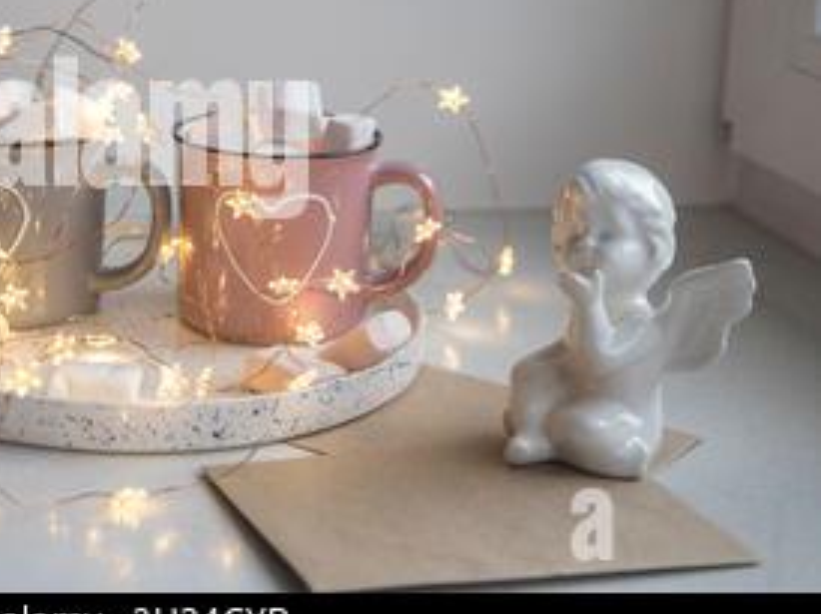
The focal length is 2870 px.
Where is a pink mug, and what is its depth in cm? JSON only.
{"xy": [286, 241], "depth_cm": 119.4}
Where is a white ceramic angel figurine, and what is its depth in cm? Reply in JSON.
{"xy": [618, 327], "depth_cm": 110.1}
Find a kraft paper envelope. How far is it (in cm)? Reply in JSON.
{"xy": [456, 501], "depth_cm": 108.3}
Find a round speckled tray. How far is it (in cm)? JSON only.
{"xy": [73, 423], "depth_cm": 112.3}
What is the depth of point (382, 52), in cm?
146.4
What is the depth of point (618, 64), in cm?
148.6
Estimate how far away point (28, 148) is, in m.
1.21
